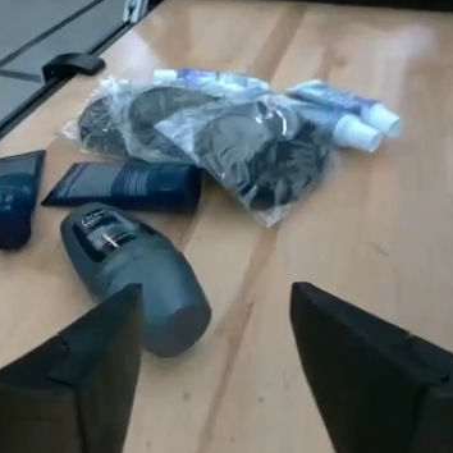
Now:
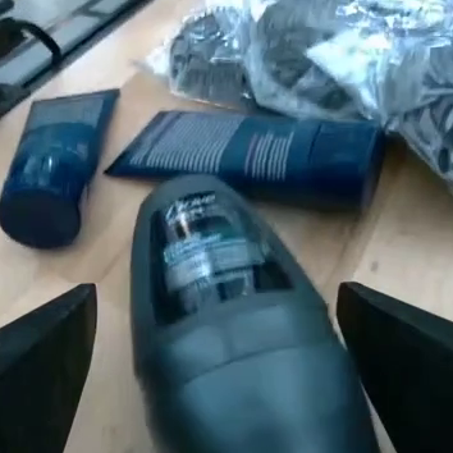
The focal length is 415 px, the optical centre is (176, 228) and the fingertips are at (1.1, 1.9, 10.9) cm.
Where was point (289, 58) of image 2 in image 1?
[146, 128]
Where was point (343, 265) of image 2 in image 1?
[182, 240]
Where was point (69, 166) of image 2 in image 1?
[21, 200]
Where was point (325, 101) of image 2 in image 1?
[167, 152]
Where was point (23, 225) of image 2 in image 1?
out of view
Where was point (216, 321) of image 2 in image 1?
[122, 251]
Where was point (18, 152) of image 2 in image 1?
out of view
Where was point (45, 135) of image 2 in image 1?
[1, 181]
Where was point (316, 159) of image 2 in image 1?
[160, 185]
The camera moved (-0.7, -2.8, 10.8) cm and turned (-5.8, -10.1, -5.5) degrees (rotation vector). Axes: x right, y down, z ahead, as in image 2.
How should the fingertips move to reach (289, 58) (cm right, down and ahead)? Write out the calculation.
Match in image 1: (146, 128)
Lens distortion: small
Corrected for the turn = (146, 128) rotated by (5.8, 10.1, 5.5) degrees = (232, 83)
Parallax in x = 232 − 289 = -57 px
Pixels from centre = 232 − 176 = 56 px
Depth = (focal length × move right − pixels from centre × move ahead) / parallax = (415 × (-0.7) − 56 × 10.8) / (-57) = (-290.5 − 604.8) / (-57) = -895.3 / (-57) = 15.7 cm
Right of the camera = (x − centre x) × depth / focal length = (289 − 176) × 15.7 / 415 = 4.3 cm
Down from the camera = (y − centre y) × depth / focal length = (58 − 228) × 15.7 / 415 = -6.4 cm
From the fingertips = (right, down, depth) − fingertips = (4.3, -6.4, 15.7) − (1.1, 1.9, 10.9) = (3.2, -8.3, 4.8) cm
Would the fingertips close on that exact spot? no
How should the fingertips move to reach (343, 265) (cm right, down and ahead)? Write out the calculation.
Match in image 1: (182, 240)
Lens distortion: small
Corrected for the turn = (182, 240) rotated by (5.8, 10.1, 5.5) degrees = (257, 202)
Parallax in x = 257 − 343 = -86 px
Pixels from centre = 257 − 176 = 81 px
Depth = (focal length × move right − pixels from centre × move ahead) / parallax = (415 × (-0.7) − 81 × 10.8) / (-86) = (-290.5 − 874.8) / (-86) = -1165.3 / (-86) = 13.5 cm
Right of the camera = (x − centre x) × depth / focal length = (343 − 176) × 13.5 / 415 = 5.4 cm
Down from the camera = (y − centre y) × depth / focal length = (265 − 228) × 13.5 / 415 = 1.2 cm
From the fingertips = (right, down, depth) − fingertips = (5.4, 1.2, 13.5) − (1.1, 1.9, 10.9) = (4.3, -0.7, 2.6) cm
Would the fingertips close on that exact spot? no
